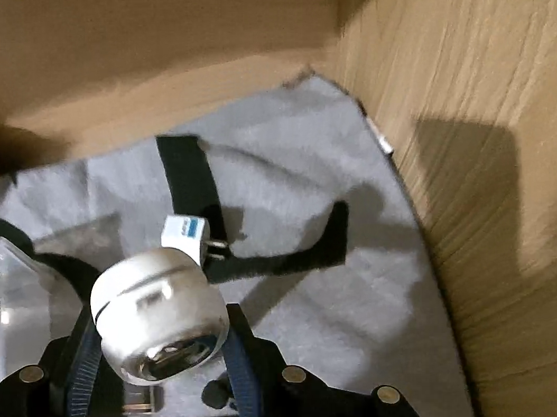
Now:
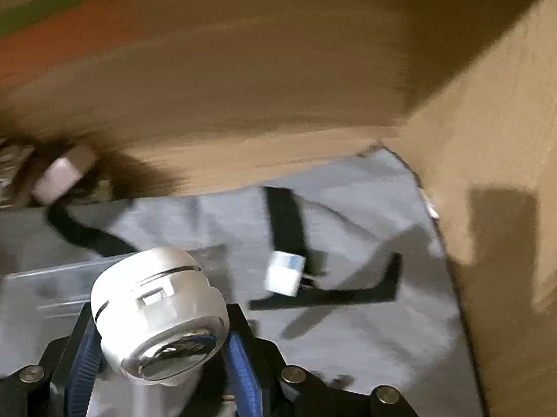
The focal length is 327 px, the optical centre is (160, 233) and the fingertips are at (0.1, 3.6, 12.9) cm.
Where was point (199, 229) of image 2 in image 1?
[87, 199]
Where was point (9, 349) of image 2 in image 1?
out of view
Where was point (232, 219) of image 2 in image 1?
[124, 181]
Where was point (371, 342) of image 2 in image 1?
[313, 324]
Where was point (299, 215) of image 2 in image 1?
[207, 166]
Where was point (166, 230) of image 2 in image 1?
[51, 205]
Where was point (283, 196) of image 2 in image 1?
[187, 144]
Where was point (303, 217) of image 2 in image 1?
[212, 167]
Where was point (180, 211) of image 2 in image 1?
[65, 180]
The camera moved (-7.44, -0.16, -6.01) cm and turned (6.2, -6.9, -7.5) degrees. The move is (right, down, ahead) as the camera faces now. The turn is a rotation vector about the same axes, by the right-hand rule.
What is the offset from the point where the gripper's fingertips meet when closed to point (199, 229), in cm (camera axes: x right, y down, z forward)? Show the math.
In image 1: (87, 199)
Lens distortion: small
With the camera's turn undone = (87, 199) rotated by (-6.2, 6.9, 7.5) degrees = (130, 228)
Disparity in x = 130 − 199 = -69 px
Pixels from centre = 130 − 160 = -30 px
Depth = (focal length × move right − pixels from centre × move ahead) / disparity = (327 × (-7.44) − (-30) × (-6.01)) / (-69) = (-2432.88 − 180.3) / (-69) = -2613.18 / (-69) = 37.9 cm
Right of the camera = (x − centre x) × depth / focal length = (199 − 160) × 37.9 / 327 = 4.5 cm
Down from the camera = (y − centre y) × depth / focal length = (229 − 233) × 37.9 / 327 = -0.5 cm
From the fingertips = (right, down, depth) − fingertips = (4.5, -0.5, 37.9) − (0.1, 3.6, 12.9) = (4.4, -4.1, 25.0) cm
Would the fingertips close on that exact spot? no
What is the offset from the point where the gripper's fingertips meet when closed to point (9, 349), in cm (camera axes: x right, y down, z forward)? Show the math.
In image 1: out of view, so can't triangulate
Depth ≈ 29.3 cm
Right of the camera ≈ -15.4 cm
Down from the camera ≈ 11.9 cm
From the fingertips = (right, down, depth) − fingertips = (-15.4, 11.9, 29.3) − (0.1, 3.6, 12.9) = (-15.5, 8.3, 16.4) cm
Would the fingertips close on that exact spot? no
